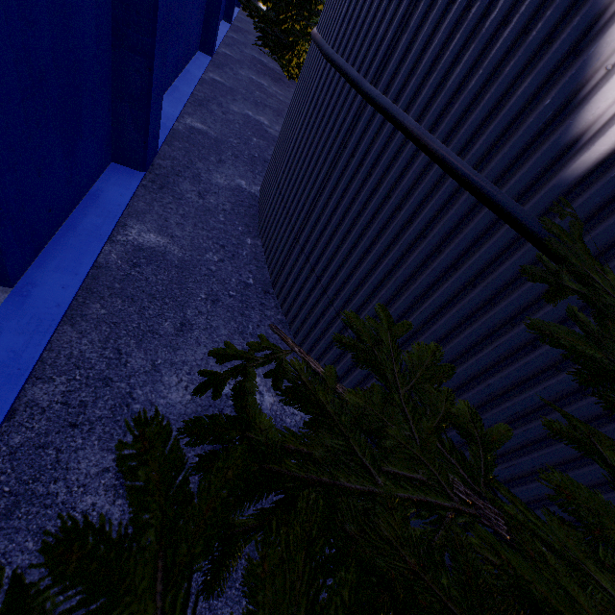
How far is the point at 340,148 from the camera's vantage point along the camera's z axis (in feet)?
11.1

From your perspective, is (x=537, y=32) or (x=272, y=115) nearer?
(x=537, y=32)

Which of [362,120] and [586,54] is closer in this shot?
[586,54]

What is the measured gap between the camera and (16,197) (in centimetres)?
281

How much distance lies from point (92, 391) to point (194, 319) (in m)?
1.30

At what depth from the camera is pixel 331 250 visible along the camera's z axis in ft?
11.7

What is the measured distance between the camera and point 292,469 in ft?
4.53

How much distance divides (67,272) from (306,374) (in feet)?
11.0

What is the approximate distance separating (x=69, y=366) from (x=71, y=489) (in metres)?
1.09

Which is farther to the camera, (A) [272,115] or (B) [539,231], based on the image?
(A) [272,115]

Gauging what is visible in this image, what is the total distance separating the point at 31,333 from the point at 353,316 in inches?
120

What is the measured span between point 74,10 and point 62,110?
0.91m

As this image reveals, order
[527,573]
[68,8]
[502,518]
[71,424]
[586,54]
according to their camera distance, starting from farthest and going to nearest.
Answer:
1. [68,8]
2. [71,424]
3. [586,54]
4. [502,518]
5. [527,573]

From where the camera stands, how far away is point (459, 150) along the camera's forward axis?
7.44ft

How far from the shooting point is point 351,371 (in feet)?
11.3

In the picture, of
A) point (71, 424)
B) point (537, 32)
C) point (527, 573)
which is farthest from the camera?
point (71, 424)

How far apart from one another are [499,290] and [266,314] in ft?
9.68

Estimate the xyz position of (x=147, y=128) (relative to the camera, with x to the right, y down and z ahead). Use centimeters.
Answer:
(-250, -280, 481)

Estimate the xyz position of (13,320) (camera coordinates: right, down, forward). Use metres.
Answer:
(-2.78, 0.12, 2.91)

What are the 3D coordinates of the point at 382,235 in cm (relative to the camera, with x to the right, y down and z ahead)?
(71, -68, 291)

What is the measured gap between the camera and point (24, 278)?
3.22 meters

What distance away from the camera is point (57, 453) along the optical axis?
8.06 feet

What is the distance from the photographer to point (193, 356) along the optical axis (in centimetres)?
350
